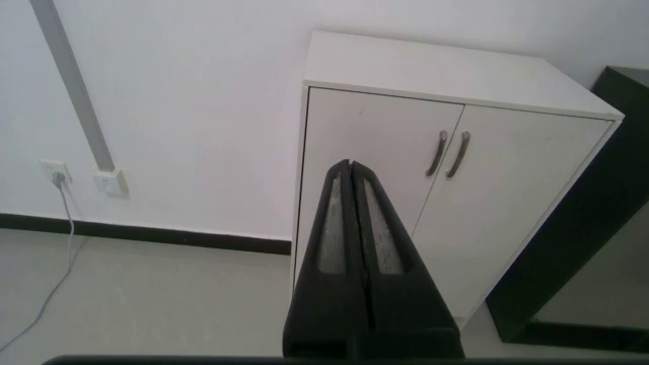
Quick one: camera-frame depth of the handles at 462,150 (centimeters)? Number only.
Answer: 58.4
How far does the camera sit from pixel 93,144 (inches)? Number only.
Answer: 36.9
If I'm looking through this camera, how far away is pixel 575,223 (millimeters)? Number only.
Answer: 799
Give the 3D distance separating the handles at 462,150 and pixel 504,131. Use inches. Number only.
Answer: 2.9
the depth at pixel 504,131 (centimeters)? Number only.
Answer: 56.6
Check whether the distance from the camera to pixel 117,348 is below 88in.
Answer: yes
